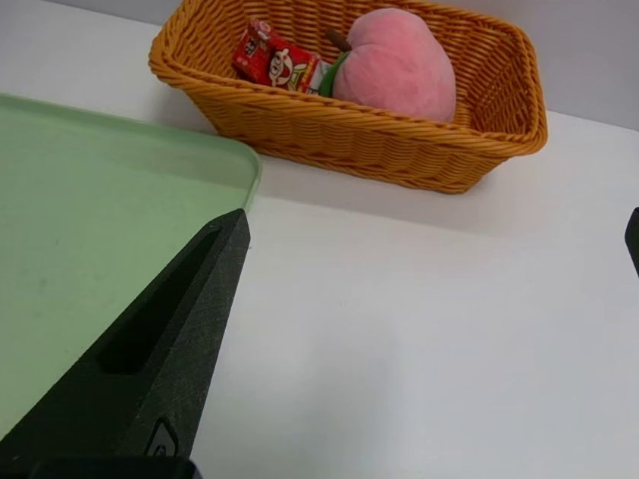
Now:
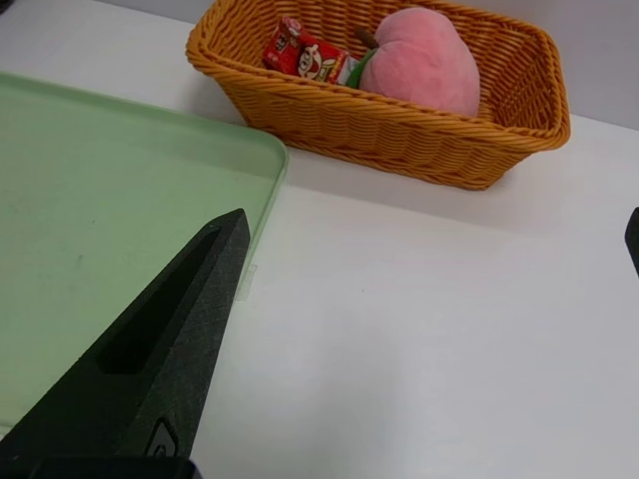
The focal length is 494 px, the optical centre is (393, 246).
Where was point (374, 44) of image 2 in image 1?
[347, 46]
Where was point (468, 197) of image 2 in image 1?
[446, 201]
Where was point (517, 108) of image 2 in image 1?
[494, 109]
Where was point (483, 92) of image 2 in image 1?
[460, 92]
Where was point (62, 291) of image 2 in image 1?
[27, 318]
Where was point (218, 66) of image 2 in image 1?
[184, 77]
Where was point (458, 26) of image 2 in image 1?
[432, 25]
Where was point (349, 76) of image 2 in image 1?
[321, 80]
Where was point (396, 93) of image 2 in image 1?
[370, 99]
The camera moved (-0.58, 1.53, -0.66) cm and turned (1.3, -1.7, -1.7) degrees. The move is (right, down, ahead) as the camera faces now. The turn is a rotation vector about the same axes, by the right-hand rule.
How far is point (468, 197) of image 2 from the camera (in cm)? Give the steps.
In image 1: (446, 201)
Lens distortion: small
Without the rotation = (446, 201) rotated by (-1.3, 1.7, 1.7) degrees = (462, 214)
Parallax in y = 214 - 197 = 17 px
Pixels from centre = 214 - 246 = -32 px
Depth = (focal length × move down - pixels from centre × move ahead) / parallax = (494 × 1.53 - (-32) × (-0.66)) / 17 = (755.82 - 21.12) / 17 = 734.7 / 17 = 43.2 cm
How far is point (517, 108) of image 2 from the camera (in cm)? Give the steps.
In image 1: (494, 109)
Lens distortion: small
Without the rotation = (494, 109) rotated by (-1.3, 1.7, 1.7) degrees = (513, 123)
Parallax in y = 123 - 108 = 15 px
Pixels from centre = 123 - 246 = -123 px
Depth = (focal length × move down - pixels from centre × move ahead) / parallax = (494 × 1.53 - (-123) × (-0.66)) / 15 = (755.82 - 81.18) / 15 = 674.64 / 15 = 45.0 cm
